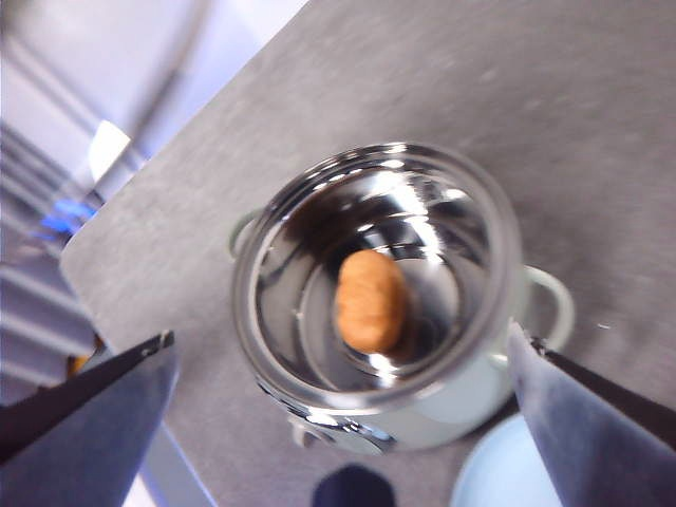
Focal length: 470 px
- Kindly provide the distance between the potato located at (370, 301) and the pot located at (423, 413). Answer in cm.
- about 10cm
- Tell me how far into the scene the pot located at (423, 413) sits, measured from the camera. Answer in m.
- about 0.33m
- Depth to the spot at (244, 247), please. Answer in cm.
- about 42cm
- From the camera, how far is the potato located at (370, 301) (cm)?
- about 38cm
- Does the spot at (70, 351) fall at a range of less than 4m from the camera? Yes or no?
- yes
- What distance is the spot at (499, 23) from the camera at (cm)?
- about 65cm
